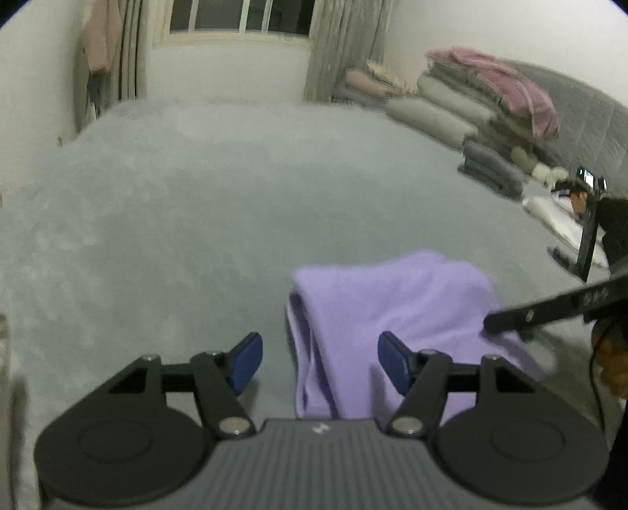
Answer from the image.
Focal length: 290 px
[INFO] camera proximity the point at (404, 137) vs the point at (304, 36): point at (404, 137)
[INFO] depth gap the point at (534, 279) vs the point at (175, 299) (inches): 5
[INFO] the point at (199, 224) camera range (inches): 12
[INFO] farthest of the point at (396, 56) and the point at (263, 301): point at (396, 56)
